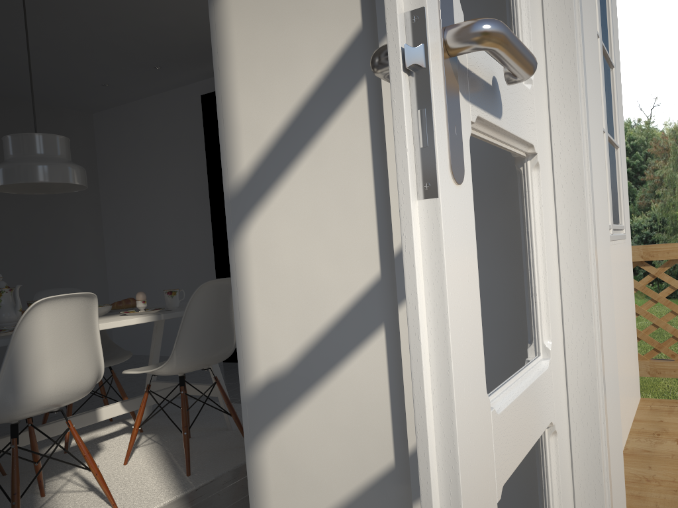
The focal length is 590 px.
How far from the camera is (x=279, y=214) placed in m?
1.49

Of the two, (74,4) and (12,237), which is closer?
(74,4)

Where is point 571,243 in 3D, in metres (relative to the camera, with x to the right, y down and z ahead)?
(0.41, -0.06, 1.03)

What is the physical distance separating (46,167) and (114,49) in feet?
8.26

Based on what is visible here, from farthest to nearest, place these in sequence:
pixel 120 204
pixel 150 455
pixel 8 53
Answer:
pixel 120 204
pixel 8 53
pixel 150 455

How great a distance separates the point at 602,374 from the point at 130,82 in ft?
17.1

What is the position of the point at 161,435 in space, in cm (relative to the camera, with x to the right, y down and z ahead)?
(-91, 82, 302)

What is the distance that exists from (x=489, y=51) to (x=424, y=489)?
45 centimetres

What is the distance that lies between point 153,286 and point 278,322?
4.73 metres

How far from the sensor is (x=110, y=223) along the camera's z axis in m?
6.19

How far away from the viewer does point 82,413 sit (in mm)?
2670

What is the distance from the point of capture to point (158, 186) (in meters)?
5.78

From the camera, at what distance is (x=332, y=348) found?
1430mm

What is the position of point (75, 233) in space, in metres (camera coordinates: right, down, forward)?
(-2.69, -0.44, 5.99)

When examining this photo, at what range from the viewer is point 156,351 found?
3.30 meters

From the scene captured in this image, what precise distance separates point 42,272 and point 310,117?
5096mm

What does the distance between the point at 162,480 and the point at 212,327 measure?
25.4 inches

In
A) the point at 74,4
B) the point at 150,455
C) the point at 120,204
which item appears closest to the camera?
the point at 150,455

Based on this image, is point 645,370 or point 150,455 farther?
point 645,370

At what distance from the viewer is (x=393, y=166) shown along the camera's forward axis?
1.27m

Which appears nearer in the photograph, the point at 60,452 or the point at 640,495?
the point at 640,495

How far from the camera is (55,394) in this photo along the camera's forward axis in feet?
6.25

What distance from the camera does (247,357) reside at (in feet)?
5.16
